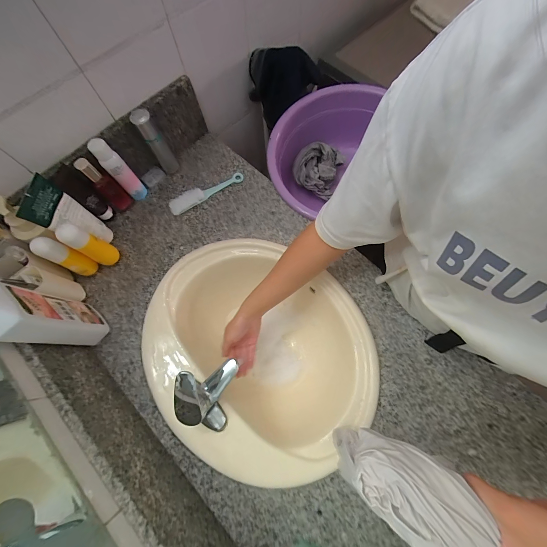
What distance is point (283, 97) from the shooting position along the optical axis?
2.360 feet

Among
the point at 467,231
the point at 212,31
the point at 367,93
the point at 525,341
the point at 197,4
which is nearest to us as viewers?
the point at 467,231

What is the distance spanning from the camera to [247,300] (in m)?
0.514

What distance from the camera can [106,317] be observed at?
59.2 cm

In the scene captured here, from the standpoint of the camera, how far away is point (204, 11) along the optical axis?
565 millimetres

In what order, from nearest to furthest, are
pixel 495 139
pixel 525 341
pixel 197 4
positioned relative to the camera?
pixel 495 139 < pixel 525 341 < pixel 197 4

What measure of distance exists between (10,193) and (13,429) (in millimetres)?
483

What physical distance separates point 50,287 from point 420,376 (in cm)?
78.5

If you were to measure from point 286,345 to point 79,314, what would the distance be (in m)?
0.478

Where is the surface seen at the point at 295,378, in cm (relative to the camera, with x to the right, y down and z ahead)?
(5.6, 27.2, 65.9)

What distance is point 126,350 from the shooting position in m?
0.566

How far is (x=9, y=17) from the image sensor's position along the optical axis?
40.4 cm

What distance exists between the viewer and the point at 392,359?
0.540 metres

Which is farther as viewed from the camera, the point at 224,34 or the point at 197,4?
the point at 224,34

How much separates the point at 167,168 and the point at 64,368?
0.516 metres

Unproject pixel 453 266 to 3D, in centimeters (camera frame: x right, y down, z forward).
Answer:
(19.4, -0.7, 27.3)

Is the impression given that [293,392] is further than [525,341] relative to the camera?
Yes

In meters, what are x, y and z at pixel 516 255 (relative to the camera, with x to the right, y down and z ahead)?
(0.203, -0.015, 0.212)

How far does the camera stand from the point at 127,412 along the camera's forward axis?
0.496 metres

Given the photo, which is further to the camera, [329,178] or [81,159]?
[329,178]

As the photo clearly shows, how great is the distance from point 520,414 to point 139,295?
84.4cm

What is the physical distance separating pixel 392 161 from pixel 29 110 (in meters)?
0.677

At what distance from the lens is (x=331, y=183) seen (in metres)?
0.783
